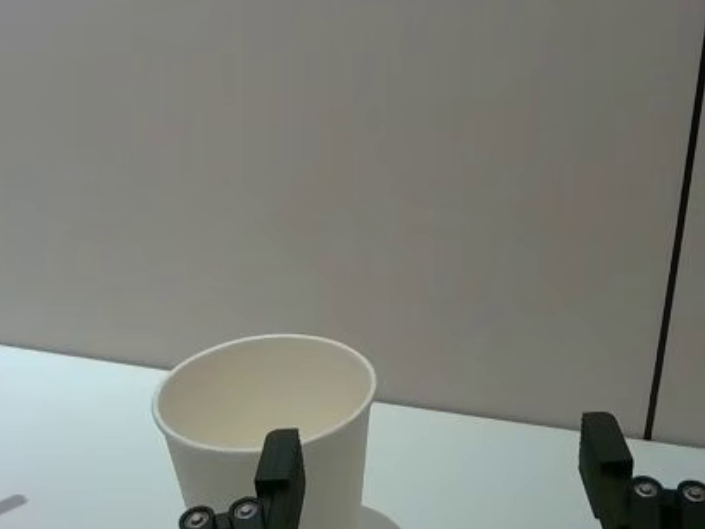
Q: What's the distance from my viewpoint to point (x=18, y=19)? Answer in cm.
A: Approximately 45.6 centimetres
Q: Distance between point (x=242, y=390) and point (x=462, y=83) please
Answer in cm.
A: Approximately 20.1 centimetres
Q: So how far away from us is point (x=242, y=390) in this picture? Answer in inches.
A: Approximately 12.3 inches
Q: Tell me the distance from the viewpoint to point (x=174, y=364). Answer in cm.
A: Approximately 51.4 centimetres
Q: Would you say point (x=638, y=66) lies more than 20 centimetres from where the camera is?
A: Yes
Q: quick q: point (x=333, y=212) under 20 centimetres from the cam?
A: No
